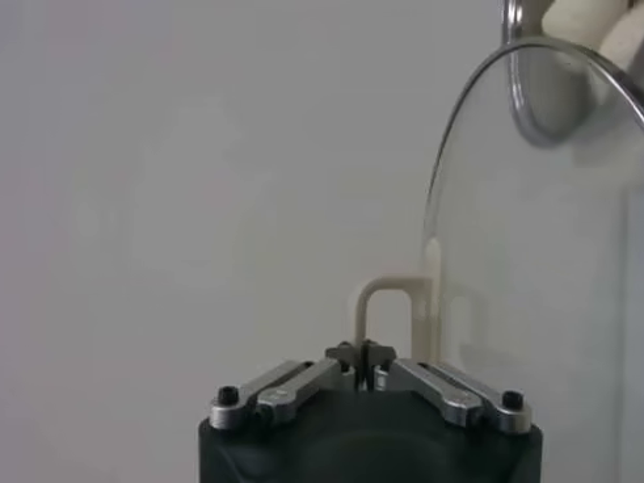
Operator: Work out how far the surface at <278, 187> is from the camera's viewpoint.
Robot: 24.5 inches
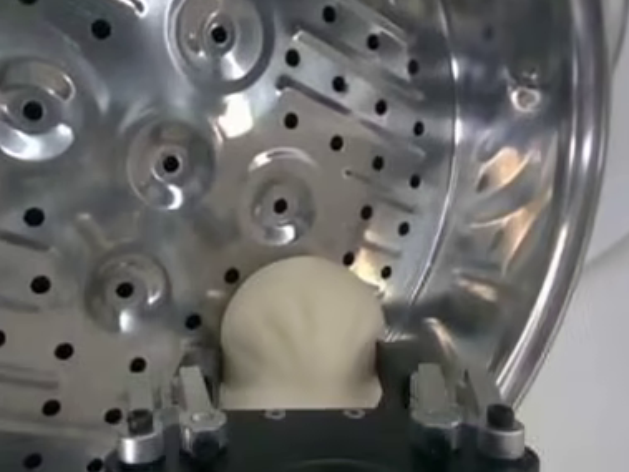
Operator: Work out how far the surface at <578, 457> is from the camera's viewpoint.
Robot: 16.7 inches
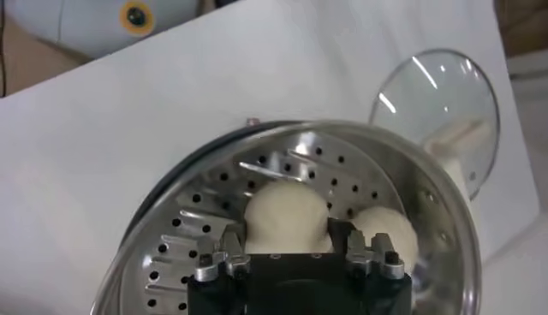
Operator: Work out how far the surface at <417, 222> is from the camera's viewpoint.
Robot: 11.3 inches
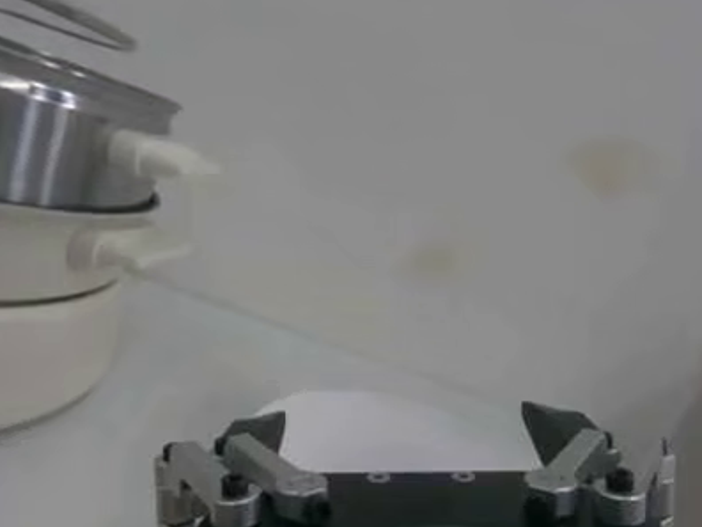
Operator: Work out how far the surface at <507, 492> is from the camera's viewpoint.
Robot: 6.0 inches
